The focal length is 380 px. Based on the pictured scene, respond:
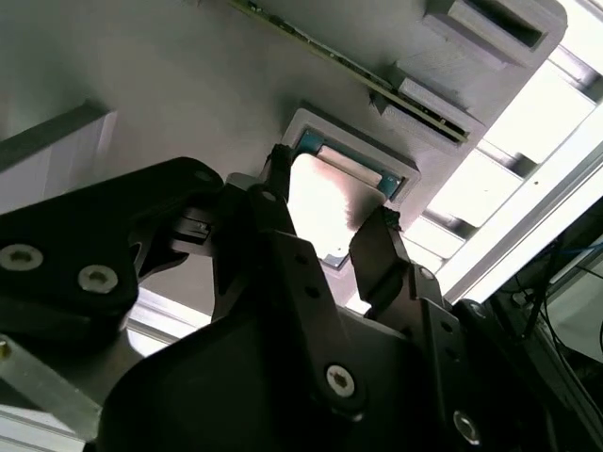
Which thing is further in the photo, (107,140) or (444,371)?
(107,140)

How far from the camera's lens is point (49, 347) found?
0.06m

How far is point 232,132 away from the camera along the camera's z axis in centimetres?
16.1

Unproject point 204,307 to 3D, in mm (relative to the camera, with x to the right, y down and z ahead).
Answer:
(-55, 49, 218)

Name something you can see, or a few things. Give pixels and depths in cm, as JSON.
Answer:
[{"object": "cpu", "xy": [330, 199], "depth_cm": 15.9}]

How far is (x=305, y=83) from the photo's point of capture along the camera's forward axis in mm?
149

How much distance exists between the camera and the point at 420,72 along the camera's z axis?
0.14 metres

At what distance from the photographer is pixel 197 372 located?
0.06 m

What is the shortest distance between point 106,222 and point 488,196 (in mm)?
166

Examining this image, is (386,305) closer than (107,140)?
Yes

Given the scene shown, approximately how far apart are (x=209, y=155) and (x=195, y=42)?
0.05m

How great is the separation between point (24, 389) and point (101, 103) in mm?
129

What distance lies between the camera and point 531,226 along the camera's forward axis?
0.19 m

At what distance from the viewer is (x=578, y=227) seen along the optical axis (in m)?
1.07

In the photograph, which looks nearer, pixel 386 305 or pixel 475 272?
pixel 386 305

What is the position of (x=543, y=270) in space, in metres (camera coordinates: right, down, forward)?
(0.723, 0.138, 1.100)

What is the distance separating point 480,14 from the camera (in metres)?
0.11

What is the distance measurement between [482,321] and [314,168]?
0.08 m
